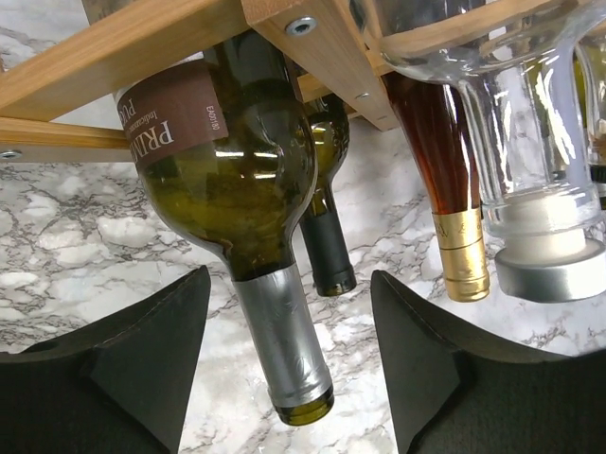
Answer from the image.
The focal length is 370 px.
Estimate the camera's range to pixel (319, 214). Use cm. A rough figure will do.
25 cm.
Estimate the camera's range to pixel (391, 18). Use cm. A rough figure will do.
11 cm.
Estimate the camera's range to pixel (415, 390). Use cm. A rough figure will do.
9 cm.
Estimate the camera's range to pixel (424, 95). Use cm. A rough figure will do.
22 cm.
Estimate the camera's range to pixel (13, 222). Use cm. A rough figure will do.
25 cm.
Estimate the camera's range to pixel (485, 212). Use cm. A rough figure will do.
13 cm.
